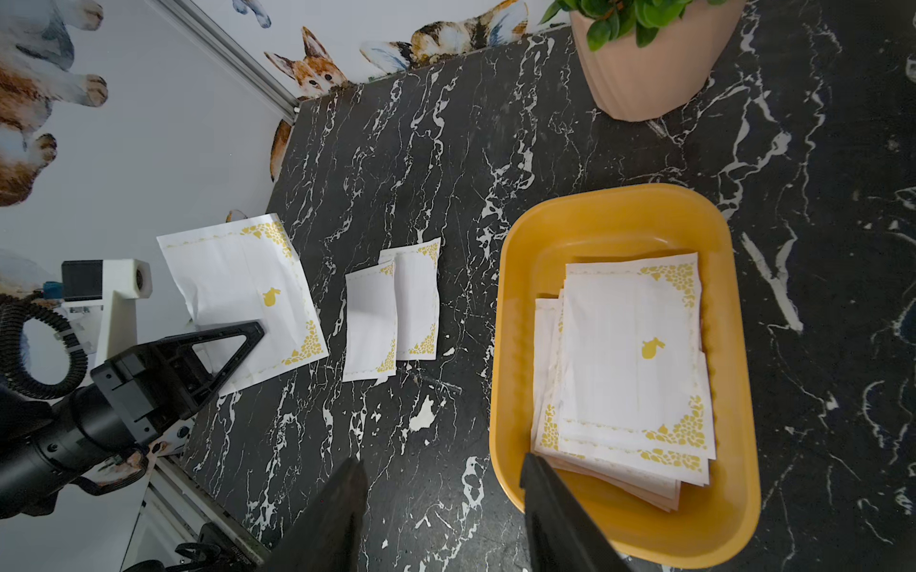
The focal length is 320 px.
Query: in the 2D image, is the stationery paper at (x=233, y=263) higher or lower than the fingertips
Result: Higher
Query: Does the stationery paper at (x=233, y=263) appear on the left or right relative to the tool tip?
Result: Left
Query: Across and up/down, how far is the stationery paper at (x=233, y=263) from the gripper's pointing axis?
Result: 7.7 in to the left, 0.9 in down
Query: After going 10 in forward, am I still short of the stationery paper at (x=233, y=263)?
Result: No
